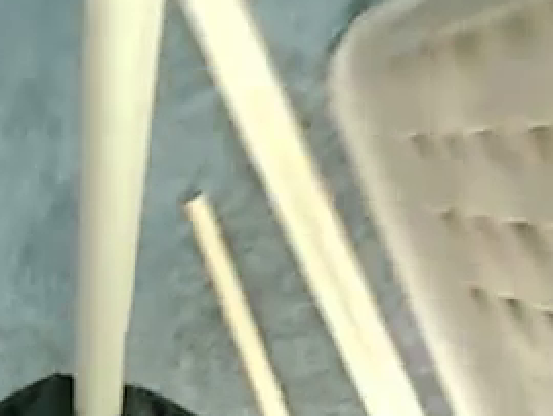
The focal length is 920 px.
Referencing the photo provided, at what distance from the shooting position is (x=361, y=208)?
0.211 metres

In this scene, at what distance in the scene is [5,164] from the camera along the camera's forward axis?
192 mm

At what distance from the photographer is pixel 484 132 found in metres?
0.152

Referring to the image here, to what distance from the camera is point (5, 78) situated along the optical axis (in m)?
0.191

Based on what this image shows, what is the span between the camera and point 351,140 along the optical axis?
20.8 cm

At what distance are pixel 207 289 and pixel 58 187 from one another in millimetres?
40

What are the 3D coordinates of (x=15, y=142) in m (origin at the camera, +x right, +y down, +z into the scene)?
(-0.055, -0.014, 0.192)

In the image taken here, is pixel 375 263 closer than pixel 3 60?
No

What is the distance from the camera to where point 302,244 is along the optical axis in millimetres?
205

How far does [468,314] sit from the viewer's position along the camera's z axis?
0.194 meters

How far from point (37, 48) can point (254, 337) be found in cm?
7.8

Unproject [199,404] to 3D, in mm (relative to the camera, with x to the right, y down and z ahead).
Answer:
(-17, 44, 205)

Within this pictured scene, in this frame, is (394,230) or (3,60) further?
(394,230)

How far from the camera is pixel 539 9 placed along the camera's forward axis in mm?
124

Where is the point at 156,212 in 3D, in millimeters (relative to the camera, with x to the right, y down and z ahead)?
(-26, 1, 200)

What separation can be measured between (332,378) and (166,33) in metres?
0.085

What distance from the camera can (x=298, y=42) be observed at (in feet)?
0.672

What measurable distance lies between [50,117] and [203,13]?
0.130ft

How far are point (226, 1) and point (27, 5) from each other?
42mm

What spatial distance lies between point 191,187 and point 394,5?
0.058m
